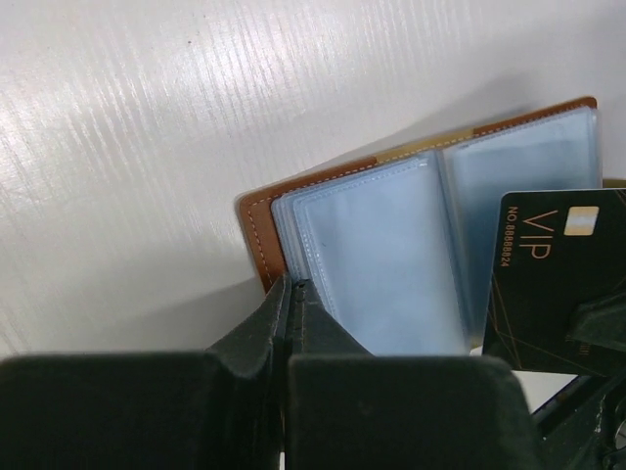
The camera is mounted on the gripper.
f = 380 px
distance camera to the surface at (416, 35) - 0.16 metres.
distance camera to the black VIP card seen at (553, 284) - 0.14 metres.
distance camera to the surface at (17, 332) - 0.12 metres.
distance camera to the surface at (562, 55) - 0.20 metres.
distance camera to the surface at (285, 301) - 0.12 metres.
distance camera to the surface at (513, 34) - 0.18 metres.
